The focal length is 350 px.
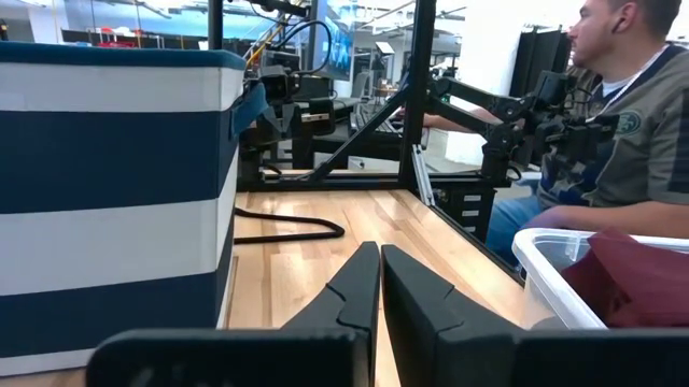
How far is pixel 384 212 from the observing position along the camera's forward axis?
0.50m

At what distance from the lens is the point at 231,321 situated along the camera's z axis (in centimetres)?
30.4

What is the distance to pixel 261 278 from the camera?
14.18 inches

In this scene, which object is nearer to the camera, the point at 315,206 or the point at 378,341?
the point at 378,341

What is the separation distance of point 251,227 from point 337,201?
0.14 m

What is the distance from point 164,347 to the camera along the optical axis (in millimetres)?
35

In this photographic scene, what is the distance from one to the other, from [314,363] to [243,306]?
1.024 feet

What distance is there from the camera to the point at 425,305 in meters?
0.07

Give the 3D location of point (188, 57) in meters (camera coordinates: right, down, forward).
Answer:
(-0.097, -0.085, 0.211)

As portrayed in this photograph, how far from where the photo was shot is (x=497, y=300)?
13.36 inches

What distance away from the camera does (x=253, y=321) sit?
30.5 centimetres

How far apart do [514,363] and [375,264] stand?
52mm

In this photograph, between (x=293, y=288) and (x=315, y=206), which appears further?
(x=315, y=206)

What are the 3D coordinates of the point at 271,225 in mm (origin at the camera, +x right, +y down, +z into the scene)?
(-100, 37, 462)

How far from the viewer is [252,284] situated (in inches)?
13.81

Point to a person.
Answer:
[619,140]

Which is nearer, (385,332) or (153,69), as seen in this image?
(153,69)

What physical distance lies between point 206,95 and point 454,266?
305mm
